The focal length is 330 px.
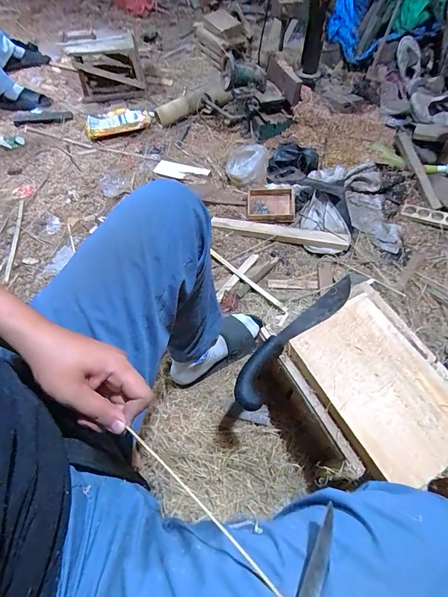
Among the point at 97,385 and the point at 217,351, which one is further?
the point at 217,351

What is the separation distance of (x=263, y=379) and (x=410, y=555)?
0.51 metres

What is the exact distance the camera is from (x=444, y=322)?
95.7 cm

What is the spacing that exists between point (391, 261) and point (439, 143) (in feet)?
2.37

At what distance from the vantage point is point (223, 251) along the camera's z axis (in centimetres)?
109.7

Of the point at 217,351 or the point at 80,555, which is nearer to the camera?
the point at 80,555

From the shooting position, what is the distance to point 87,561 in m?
0.31

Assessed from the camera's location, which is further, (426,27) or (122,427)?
(426,27)

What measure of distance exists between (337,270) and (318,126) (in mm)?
626

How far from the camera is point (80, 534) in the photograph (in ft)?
1.05

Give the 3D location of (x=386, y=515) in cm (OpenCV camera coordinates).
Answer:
(13.5, 18.1, 28.2)

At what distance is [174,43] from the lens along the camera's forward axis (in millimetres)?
2076

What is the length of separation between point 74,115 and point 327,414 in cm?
161.7

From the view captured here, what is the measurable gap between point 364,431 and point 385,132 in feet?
4.21

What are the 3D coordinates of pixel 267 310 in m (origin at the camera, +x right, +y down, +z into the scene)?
(0.127, 0.035, 0.977)

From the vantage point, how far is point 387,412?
0.55 meters

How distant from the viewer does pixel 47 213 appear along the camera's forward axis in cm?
116.6

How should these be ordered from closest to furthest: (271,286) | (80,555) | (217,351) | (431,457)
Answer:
(80,555) → (431,457) → (217,351) → (271,286)

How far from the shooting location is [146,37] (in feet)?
6.39

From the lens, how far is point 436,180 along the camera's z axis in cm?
128.5

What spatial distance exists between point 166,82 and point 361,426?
5.870 ft

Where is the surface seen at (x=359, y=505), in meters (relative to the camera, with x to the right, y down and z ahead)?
(0.119, 0.181, 0.296)

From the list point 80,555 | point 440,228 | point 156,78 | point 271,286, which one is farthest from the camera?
point 156,78
